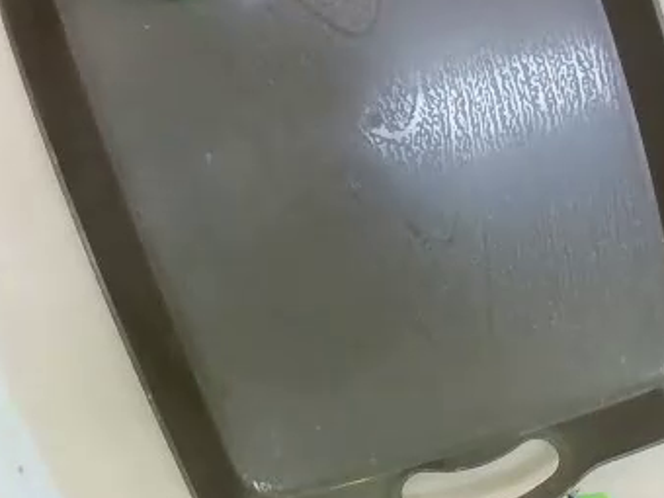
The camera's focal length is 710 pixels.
Estimate depth: the surface at (379, 215). In cm, please. Answer in a sentence. Answer: The distance from the camera to the surface at (379, 215) is 33.3 centimeters.
what is distance of the surface at (600, 291) to the camera
In cm, please. Answer in a sentence. Answer: The image puts the surface at (600, 291) at a depth of 33.6 centimeters.
Quick one: depth of the surface at (358, 338)? In cm, please. Answer in a sentence. Answer: The surface at (358, 338) lies at roughly 34.6 centimeters from the camera.
